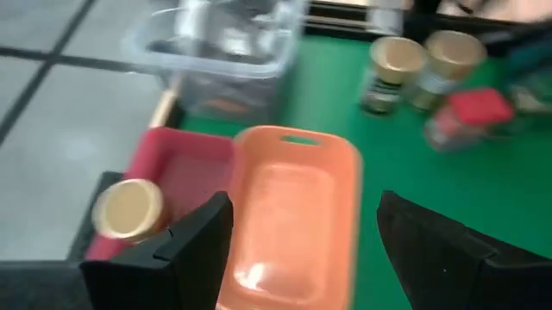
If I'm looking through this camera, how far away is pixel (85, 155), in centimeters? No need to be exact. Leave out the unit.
136
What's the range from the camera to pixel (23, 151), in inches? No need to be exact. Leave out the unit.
55
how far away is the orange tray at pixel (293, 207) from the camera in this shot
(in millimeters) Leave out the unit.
378
